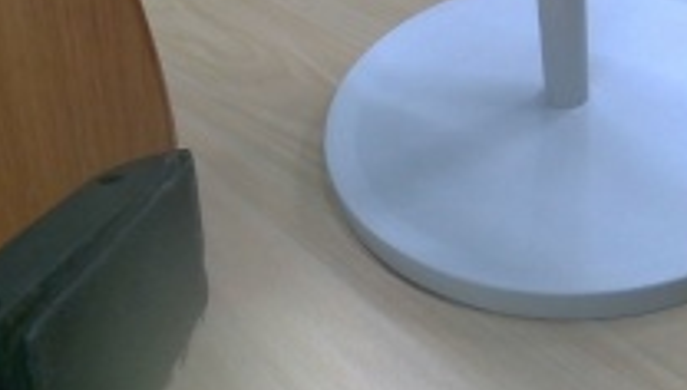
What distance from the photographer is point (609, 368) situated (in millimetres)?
212

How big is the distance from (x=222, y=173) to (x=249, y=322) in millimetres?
87

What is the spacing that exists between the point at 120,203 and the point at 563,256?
178 mm

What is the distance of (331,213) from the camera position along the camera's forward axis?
291mm

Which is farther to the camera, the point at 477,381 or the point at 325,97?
the point at 325,97

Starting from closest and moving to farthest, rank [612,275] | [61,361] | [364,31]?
[61,361] → [612,275] → [364,31]

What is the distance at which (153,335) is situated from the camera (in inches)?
3.42

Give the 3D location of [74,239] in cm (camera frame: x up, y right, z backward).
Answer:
(-0.4, -2.6, -7.7)

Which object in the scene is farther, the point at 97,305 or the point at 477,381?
the point at 477,381

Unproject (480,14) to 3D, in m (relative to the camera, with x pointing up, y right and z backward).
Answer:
(0.090, 0.069, -0.349)

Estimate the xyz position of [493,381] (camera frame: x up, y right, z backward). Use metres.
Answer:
(-0.057, 0.046, -0.220)

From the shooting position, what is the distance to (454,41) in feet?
1.108

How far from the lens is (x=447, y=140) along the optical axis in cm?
28.9

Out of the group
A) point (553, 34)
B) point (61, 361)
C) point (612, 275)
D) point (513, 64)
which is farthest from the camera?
point (513, 64)

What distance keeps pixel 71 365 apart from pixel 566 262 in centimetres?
18.6

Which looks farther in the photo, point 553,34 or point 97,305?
point 553,34

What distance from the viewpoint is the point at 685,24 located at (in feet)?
0.999

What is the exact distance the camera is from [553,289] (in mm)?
224

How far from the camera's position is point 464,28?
0.343m

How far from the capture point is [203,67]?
39.8 cm

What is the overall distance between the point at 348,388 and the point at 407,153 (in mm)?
98

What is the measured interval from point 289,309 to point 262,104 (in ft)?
0.423
